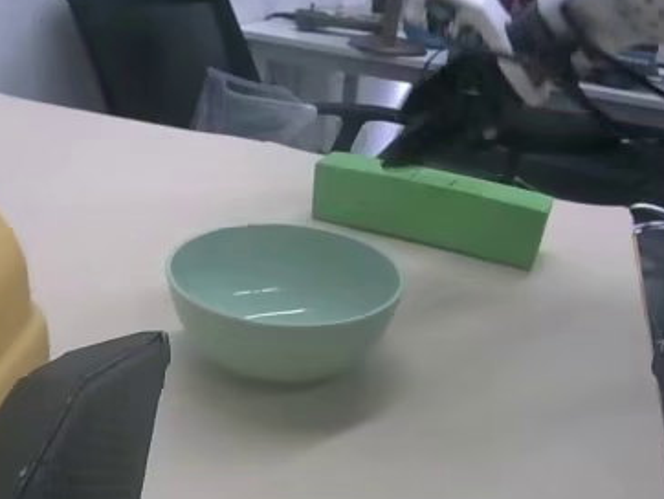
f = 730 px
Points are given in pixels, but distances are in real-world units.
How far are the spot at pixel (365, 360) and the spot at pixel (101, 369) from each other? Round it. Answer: about 36 cm
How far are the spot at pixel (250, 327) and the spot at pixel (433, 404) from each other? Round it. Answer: about 11 cm
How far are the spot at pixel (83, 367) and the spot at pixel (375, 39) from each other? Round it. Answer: about 144 cm
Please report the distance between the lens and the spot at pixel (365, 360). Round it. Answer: about 43 cm
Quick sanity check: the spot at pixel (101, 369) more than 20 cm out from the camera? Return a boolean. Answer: false
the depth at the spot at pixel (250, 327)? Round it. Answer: about 37 cm
